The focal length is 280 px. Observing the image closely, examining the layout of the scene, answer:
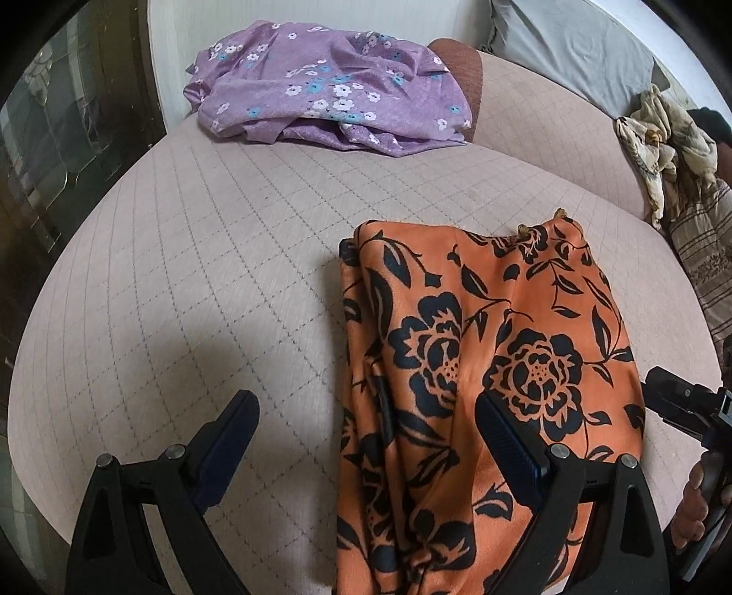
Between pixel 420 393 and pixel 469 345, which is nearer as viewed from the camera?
pixel 420 393

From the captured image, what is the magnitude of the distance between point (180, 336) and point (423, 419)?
0.556 ft

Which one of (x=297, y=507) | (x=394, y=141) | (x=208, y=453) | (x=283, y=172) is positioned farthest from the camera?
(x=394, y=141)

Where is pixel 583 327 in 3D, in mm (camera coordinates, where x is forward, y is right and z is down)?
(142, 141, 8)

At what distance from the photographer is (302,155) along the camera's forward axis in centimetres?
30.9

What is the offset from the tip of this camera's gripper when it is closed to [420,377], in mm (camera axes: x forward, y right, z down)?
(-14, 24, -8)

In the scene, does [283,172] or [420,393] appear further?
[283,172]

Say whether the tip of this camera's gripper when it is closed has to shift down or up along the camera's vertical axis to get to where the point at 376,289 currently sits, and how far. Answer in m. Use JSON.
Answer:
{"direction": "up", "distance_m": 0.047}

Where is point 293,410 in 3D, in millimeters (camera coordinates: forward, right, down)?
(157, -43, 57)

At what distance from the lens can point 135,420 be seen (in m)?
0.133

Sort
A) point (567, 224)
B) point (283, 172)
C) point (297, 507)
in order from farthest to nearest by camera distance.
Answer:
point (283, 172) > point (567, 224) > point (297, 507)

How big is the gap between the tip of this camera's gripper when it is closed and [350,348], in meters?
0.028

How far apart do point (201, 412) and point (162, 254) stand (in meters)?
0.157

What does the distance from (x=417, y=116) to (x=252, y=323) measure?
14.36 inches

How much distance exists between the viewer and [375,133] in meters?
0.326

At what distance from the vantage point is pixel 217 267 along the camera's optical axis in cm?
20.5

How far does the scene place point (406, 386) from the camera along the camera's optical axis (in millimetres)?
115

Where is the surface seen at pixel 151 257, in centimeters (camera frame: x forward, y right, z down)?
(20.3, -20.0, -5.3)

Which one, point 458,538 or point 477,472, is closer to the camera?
point 458,538

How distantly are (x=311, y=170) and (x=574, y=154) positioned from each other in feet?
1.845

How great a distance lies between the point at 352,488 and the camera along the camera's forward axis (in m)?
0.116

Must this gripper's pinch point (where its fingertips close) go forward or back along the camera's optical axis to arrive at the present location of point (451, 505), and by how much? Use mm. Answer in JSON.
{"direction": "back", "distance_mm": 44}

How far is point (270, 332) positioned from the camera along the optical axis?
181 mm

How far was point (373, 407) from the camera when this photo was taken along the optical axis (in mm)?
130

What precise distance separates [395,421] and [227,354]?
0.118m

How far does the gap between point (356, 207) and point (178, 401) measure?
0.742 ft

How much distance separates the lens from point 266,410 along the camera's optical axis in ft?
0.505
